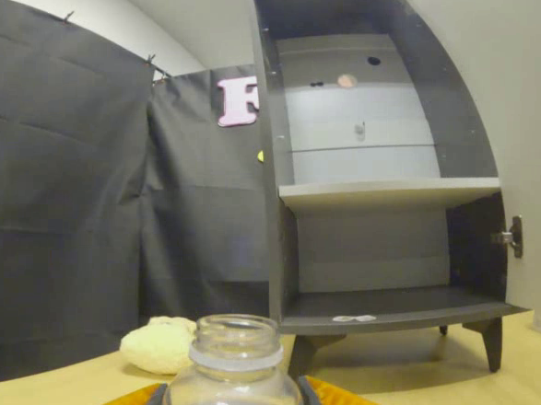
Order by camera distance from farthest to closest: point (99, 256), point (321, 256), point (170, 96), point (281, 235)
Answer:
point (170, 96), point (99, 256), point (321, 256), point (281, 235)

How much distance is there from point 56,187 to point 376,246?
1047 millimetres

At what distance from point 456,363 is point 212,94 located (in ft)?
4.762

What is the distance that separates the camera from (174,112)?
4.274ft

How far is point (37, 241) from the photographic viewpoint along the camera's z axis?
0.767 metres

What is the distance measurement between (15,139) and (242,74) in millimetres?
1110

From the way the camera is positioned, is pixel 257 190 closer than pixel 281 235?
No

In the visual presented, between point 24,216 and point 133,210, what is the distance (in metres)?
0.451

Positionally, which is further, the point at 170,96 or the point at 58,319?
the point at 170,96

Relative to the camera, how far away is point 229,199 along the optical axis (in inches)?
44.59

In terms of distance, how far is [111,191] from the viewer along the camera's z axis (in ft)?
3.525

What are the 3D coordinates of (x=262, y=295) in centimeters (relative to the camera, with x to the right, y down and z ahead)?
(-2.4, 37.7, 101.4)

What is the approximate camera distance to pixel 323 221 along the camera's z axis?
697 millimetres

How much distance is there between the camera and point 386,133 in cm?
70.6

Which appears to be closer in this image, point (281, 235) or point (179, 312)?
point (281, 235)

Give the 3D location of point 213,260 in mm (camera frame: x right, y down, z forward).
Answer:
(-213, 250, 1073)

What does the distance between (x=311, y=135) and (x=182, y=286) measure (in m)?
0.793

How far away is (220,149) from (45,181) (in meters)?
0.713

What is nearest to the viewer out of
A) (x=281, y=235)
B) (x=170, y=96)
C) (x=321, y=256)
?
(x=281, y=235)

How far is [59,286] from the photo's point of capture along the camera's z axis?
2.664 ft

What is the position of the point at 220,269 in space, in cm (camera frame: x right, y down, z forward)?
(-18.3, 28.3, 106.1)

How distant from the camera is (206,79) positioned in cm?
140.5

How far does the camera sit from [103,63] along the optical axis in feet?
3.670
